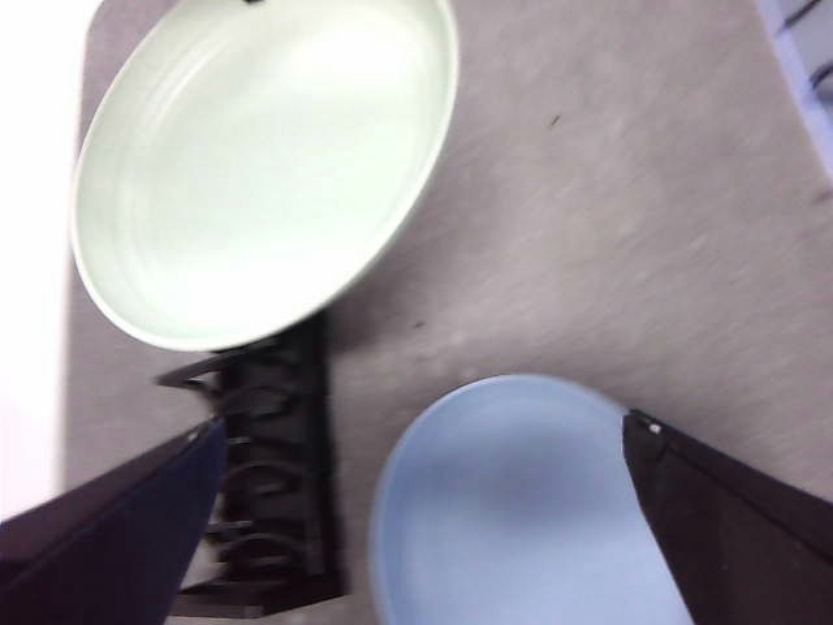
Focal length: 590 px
Input: Is the arm lined up on the green plate at (260,164), give or take 5cm?
Output: Nope
Input: Which way should the end effector shift to line up with the black rack at (266,482), left or right?
Output: left
Input: Give the two-axis move, ignoring depth, that centers the gripper on the blue plate at (513,503). Answer in cm. A rough figure will do. Leave out the unit. Count right and down as positive.
Output: 5, 15
Input: Homework: in the wrist camera image, how far above or below the gripper axis is the black rack at (266,482)? Answer in cm. A rough figure will do. Leave out the unit. Use signs: + is down.
Output: 20
Input: how far forward must the claw go to be level with the blue plate at (513,503)
Answer in cm. A rough figure will do. Leave out the unit.
Output: 17
